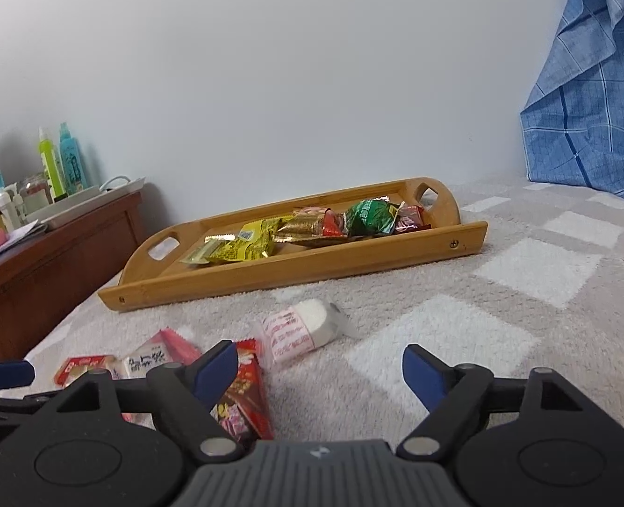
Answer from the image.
Let me know the depth of point x=288, y=295. Answer: 11.2 inches.
how far apart point x=107, y=28 and point x=394, y=104 Answer: 27.3 inches.
Tell me the distance between point x=355, y=250 and point x=206, y=93. Answer: 21.7 inches.
Is point x=169, y=319 more remote from the camera than point x=206, y=93? True or false? Answer: False.
Give me the range from the camera to point x=394, y=104. Answer: 23.9 inches.
